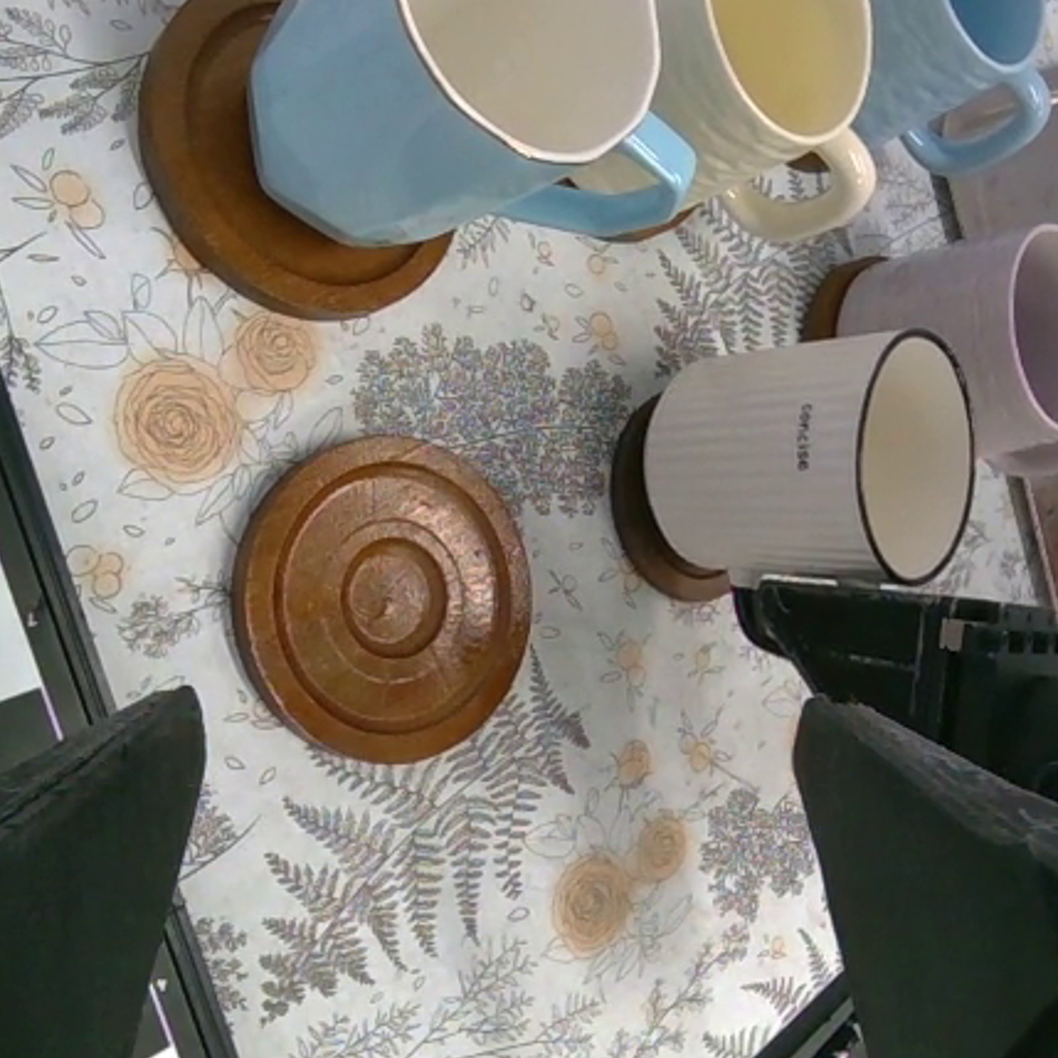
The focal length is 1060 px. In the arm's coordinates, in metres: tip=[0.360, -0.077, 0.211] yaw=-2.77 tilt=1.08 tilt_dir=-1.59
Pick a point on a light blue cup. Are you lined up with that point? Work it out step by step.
Light blue cup: at (437, 97)
Where the gripper would land if it went straight down: (109, 701)
Gap right in the picture ≈ 0.034 m
Gap up in the picture ≈ 0.139 m
Picture right, in the arm's axes = (cos(yaw), sin(yaw)) = (cos(-2.77), sin(-2.77)) = (-0.932, -0.363)
Picture up, in the arm's axes = (-sin(yaw), cos(yaw)) = (0.363, -0.932)
Move = gap right × picture right + gap up × picture up = 0.034 × (-0.932, -0.363) + 0.139 × (0.363, -0.932) = (0.019, -0.142) m
Goal = tip + move = (0.360, -0.077) + (0.019, -0.142) = (0.379, -0.219) m
Distance to move = √(0.019² + (-0.142)²) = 0.143 m
Lined up (within 0.02 m)? 0.143 ≥ 0.02, so no
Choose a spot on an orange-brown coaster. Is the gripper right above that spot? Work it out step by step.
Orange-brown coaster: at (378, 595)
Where the gripper would land if it went straight down: (109, 701)
Gap right in the picture ≈ 0.083 m
Gap up in the picture ≈ 0.035 m
Picture right, in the arm's axes = (cos(yaw), sin(yaw)) = (cos(-2.77), sin(-2.77)) = (-0.932, -0.363)
Picture up, in the arm's axes = (-sin(yaw), cos(yaw)) = (0.363, -0.932)
Move = gap right × picture right + gap up × picture up = 0.083 × (-0.932, -0.363) + 0.035 × (0.363, -0.932) = (-0.065, -0.063) m
Goal = tip + move = (0.360, -0.077) + (-0.065, -0.063) = (0.295, -0.140) m
Distance to move = √((-0.065)² + (-0.063)²) = 0.091 m
Lined up (within 0.02 m)? 0.091 ≥ 0.02, so no
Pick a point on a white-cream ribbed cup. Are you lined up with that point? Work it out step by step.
White-cream ribbed cup: at (807, 447)
Where the gripper would land if it went straight down: (109, 701)
Gap right in the picture ≈ 0.192 m
Gap up in the picture ≈ 0.084 m
Picture right, in the arm's axes = (cos(yaw), sin(yaw)) = (cos(-2.77), sin(-2.77)) = (-0.932, -0.363)
Picture up, in the arm's axes = (-sin(yaw), cos(yaw)) = (0.363, -0.932)
Move = gap right × picture right + gap up × picture up = 0.192 × (-0.932, -0.363) + 0.084 × (0.363, -0.932) = (-0.148, -0.148) m
Goal = tip + move = (0.360, -0.077) + (-0.148, -0.148) = (0.212, -0.225) m
Distance to move = √((-0.148)² + (-0.148)²) = 0.209 m
Lined up (within 0.02 m)? 0.209 ≥ 0.02, so no
